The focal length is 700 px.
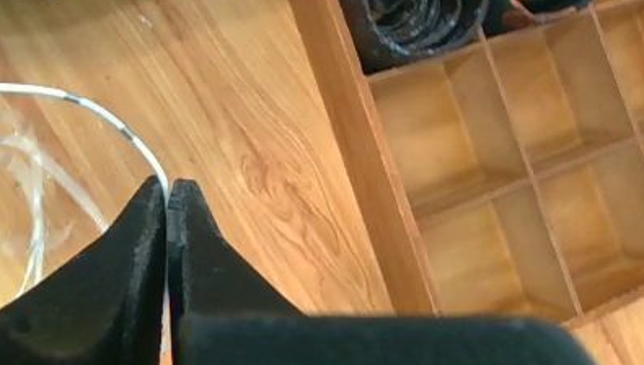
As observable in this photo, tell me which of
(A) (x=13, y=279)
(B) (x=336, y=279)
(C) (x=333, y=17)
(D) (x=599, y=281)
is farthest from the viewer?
(D) (x=599, y=281)

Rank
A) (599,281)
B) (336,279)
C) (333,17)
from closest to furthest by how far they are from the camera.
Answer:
(333,17) < (336,279) < (599,281)

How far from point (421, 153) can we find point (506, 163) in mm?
50

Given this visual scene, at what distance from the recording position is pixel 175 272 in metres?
0.097

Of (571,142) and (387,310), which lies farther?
(571,142)

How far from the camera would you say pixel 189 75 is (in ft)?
1.326

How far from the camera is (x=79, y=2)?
37.9cm

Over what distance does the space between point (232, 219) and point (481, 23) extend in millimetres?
186

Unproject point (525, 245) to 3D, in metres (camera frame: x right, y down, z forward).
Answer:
(0.123, 0.037, 0.467)

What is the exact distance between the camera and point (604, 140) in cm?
48.9

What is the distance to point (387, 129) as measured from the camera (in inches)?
17.74

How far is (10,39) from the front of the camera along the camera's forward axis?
14.28 inches

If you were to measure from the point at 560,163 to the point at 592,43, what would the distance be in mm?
84

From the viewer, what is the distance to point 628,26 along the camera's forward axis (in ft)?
1.736

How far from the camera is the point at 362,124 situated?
1.327 ft

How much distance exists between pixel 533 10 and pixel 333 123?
13.4 cm

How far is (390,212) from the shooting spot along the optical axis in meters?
0.412

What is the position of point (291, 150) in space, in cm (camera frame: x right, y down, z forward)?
(-2.0, -2.0, 42.8)

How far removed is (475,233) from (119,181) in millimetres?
227

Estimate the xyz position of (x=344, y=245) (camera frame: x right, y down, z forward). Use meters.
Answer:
(0.012, 0.037, 0.440)

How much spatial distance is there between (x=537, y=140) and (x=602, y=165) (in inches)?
1.76

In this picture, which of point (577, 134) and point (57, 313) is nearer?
point (57, 313)

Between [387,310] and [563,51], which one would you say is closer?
[387,310]
